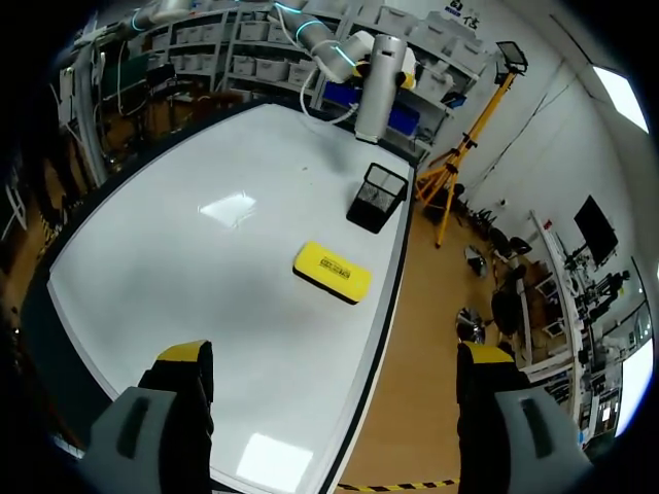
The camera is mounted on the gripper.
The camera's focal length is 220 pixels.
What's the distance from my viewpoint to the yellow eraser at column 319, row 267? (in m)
0.307
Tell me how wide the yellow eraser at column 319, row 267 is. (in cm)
5.4
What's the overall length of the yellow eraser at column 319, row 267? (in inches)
4.3
